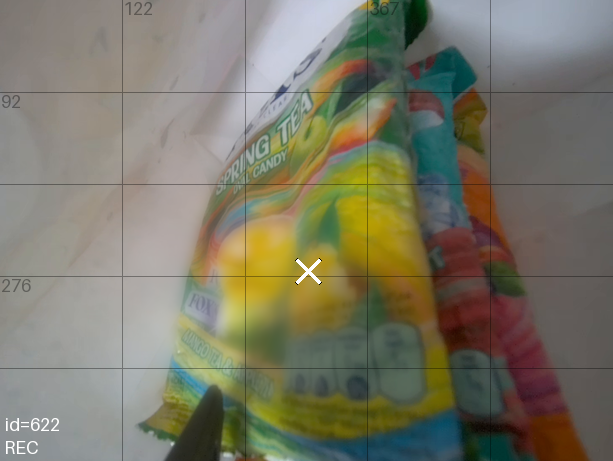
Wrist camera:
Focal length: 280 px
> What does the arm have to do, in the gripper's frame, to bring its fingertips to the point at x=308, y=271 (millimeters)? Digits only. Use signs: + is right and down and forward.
+11, -46, +1
